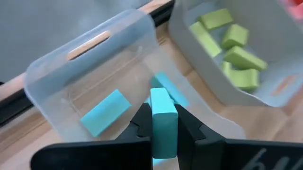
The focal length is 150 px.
The blue bin near <56, 70> appears at a camera distance of 16 cm.
The Euclidean distance from point <202, 128> to point <241, 58> measures 22 cm.
Seen from the camera, the light blue block near <163, 123> lies at a depth of 8 cm.
Ranking point <202, 128> and point <146, 16> by depth, the farther comes out as point <146, 16>.
